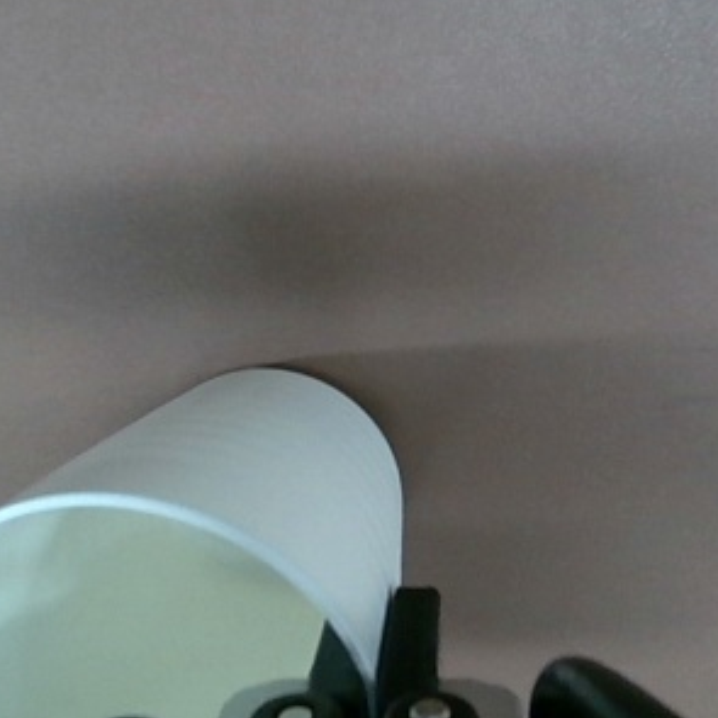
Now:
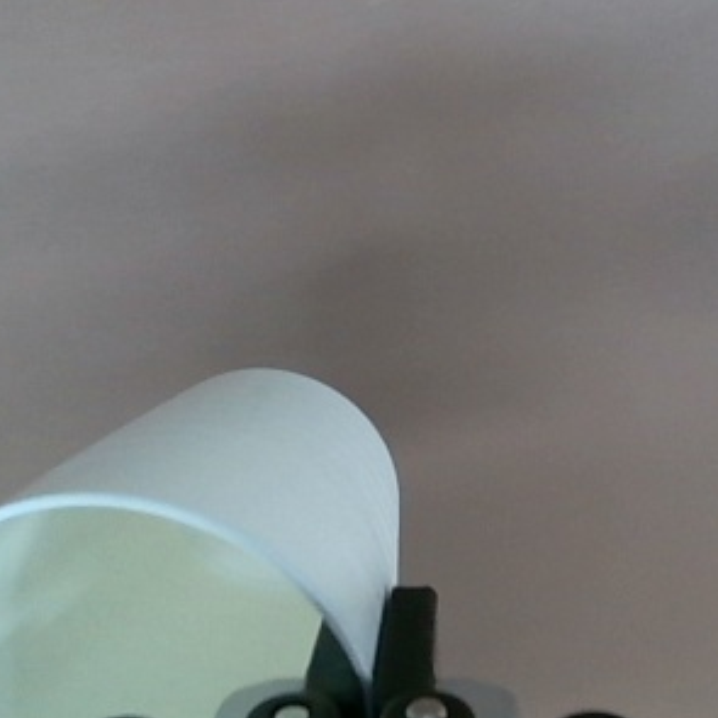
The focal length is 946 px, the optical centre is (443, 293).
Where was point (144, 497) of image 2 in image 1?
moved
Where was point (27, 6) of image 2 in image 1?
out of view
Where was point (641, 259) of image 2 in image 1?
[126, 229]
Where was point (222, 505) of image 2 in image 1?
moved
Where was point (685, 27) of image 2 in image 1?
out of view
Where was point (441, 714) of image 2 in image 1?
on the gripper
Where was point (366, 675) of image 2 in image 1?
on the gripper
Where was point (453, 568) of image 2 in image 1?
out of view
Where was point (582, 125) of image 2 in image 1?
out of view
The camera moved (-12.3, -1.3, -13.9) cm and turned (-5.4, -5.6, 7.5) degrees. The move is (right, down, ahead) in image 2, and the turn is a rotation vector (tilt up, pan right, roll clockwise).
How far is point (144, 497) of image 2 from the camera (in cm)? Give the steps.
Same point in image 1: it moved, so can't triangulate
Estimated depth ~ 12.7 cm
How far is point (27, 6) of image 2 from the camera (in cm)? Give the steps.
Same point in image 1: out of view, so can't triangulate
Estimated depth ~ 34.5 cm
